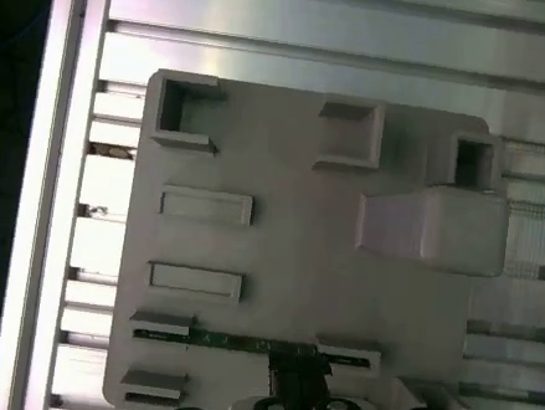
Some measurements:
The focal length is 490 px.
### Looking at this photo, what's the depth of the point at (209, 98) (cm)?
Around 30cm

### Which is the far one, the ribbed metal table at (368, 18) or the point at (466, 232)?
The ribbed metal table at (368, 18)

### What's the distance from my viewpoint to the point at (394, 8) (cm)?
Around 32cm

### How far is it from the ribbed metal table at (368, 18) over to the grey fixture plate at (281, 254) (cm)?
Around 16cm

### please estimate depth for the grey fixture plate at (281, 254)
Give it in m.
Around 0.30m

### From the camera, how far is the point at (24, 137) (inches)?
Around 44in

